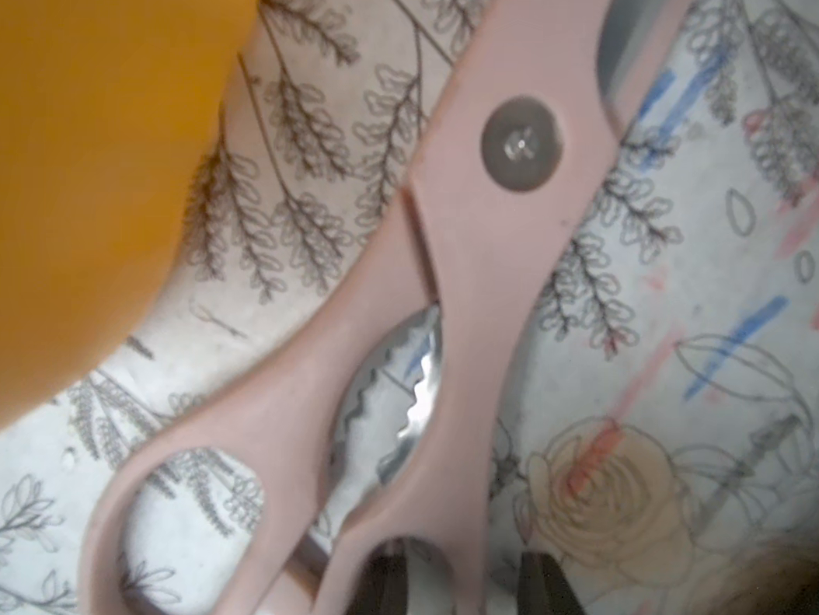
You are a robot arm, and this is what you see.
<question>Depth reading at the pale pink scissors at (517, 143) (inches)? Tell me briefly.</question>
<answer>I'd estimate 2.8 inches.</answer>
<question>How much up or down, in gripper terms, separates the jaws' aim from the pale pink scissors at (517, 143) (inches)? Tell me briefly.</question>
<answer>Around 2.8 inches up, I think.</answer>
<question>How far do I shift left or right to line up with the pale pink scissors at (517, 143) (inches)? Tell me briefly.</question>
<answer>0.3 inches right or so.</answer>
